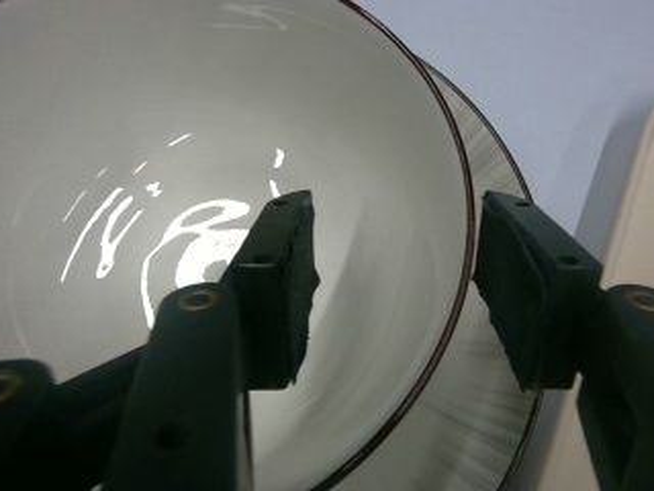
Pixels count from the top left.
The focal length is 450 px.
Query: camera to pixel (610, 72) distance pls
Report lengths in cm. Answer in a sentence.
Result: The image puts pixel (610, 72) at a depth of 17.0 cm.
Query: Which is the closer of the two, the saucer near (493, 430) or the bowl near (139, 131)? Answer in a sentence.
Result: From the camera's viewpoint, the closer of the saucer near (493, 430) and the bowl near (139, 131) is the saucer.
Query: Work out how far pixel (88, 328) is from the camera's viewpoint. Report lengths in cm. Answer in a sentence.
Result: Relative to the camera, pixel (88, 328) sits at a depth of 14.7 cm.
